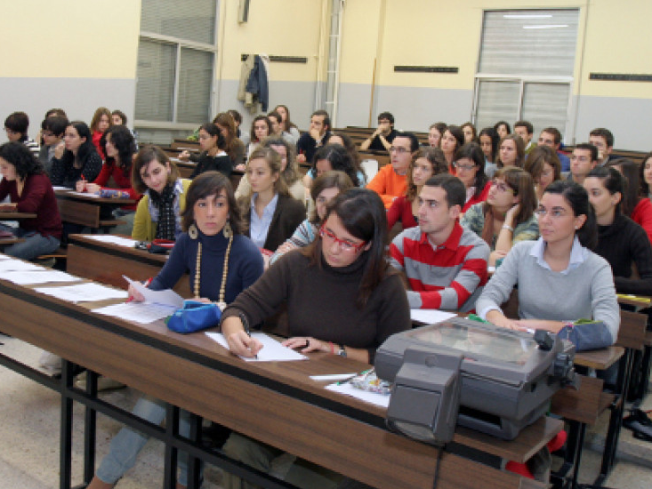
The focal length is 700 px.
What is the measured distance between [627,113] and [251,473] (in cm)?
943

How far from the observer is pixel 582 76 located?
401 inches

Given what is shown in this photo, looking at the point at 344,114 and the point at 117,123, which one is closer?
the point at 117,123

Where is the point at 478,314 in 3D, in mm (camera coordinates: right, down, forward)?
(567, 260, 2652)

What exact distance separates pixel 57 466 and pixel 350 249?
1546 millimetres

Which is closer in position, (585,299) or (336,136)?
(585,299)

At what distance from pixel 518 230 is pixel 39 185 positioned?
117 inches

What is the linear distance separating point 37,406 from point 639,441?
2.73m

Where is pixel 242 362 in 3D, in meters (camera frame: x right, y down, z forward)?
(-0.22, 0.31, 1.86)

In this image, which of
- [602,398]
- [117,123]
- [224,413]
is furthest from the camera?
[117,123]

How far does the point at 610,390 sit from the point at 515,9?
8.71 metres

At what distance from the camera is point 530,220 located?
374 centimetres

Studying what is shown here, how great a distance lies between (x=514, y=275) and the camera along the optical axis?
2799mm

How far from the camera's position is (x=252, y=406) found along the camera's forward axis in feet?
6.01

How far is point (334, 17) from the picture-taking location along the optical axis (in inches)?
460

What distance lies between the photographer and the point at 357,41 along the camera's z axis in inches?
457

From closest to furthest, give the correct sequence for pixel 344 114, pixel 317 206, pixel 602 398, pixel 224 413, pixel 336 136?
1. pixel 224 413
2. pixel 602 398
3. pixel 317 206
4. pixel 336 136
5. pixel 344 114

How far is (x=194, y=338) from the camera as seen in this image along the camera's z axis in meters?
2.04

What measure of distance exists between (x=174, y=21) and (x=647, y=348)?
775 centimetres

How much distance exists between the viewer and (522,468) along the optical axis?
1765 mm

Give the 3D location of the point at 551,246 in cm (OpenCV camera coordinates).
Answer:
(86, 1, 272)

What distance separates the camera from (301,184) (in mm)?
4330

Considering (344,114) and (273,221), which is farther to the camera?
(344,114)
